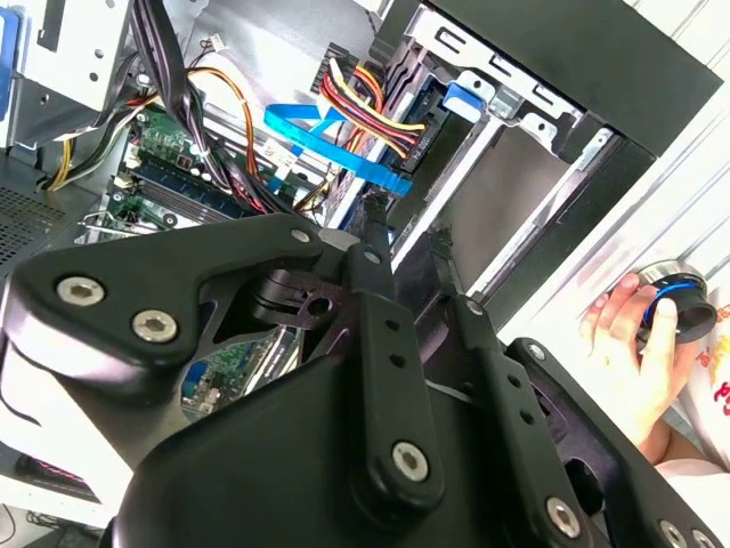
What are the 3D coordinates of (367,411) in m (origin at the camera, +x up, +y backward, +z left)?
(-0.021, -0.069, -0.001)

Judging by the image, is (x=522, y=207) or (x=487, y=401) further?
(x=522, y=207)

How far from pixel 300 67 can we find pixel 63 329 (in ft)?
1.03

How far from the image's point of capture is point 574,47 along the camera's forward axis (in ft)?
0.56

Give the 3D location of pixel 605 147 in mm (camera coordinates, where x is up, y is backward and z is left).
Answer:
(54, -195, -105)

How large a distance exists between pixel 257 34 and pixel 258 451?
1.078 ft

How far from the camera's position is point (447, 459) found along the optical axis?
76 millimetres

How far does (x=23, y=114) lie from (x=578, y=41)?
23.9 cm

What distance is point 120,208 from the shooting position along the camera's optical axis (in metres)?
0.37

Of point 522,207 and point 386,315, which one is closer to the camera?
point 386,315

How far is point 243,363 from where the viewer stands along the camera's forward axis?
0.46m

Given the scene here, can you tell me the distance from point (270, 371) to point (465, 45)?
289 mm

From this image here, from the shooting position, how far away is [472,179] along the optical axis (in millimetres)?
356

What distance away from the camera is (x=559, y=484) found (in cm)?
7.1

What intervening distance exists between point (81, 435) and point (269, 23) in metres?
0.32

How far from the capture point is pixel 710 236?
1.345 feet

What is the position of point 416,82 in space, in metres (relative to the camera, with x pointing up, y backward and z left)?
(0.088, -0.210, -0.025)

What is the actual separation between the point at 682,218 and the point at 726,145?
6.7 cm

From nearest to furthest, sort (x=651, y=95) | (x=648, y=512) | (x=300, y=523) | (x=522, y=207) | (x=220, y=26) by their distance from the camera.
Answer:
(x=300, y=523), (x=648, y=512), (x=651, y=95), (x=522, y=207), (x=220, y=26)

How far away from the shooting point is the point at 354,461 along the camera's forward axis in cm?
6.5

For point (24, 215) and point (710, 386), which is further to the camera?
point (710, 386)

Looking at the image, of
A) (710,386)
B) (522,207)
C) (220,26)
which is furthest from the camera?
(710,386)

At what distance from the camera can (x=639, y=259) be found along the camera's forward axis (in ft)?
1.39
